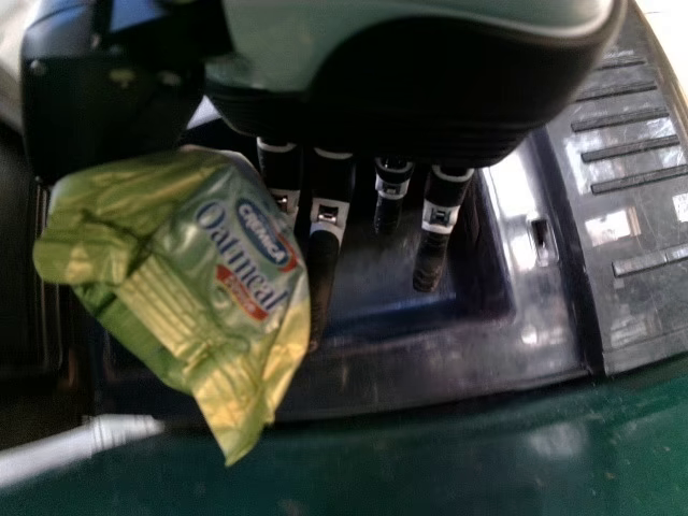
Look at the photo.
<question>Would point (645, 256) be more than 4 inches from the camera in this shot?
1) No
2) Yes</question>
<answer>2)</answer>
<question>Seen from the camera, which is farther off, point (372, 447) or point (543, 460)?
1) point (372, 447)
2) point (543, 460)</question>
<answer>1)</answer>
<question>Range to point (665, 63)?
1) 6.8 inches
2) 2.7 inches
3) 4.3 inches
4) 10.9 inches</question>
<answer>1)</answer>
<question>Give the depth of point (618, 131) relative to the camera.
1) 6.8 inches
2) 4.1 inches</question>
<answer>1)</answer>
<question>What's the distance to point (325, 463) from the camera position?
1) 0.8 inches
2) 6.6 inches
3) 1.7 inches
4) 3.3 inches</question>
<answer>2)</answer>
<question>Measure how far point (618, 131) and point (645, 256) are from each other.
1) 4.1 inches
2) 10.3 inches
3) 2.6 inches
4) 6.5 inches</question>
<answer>3)</answer>
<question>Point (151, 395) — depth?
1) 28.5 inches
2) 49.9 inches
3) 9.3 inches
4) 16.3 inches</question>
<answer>3)</answer>
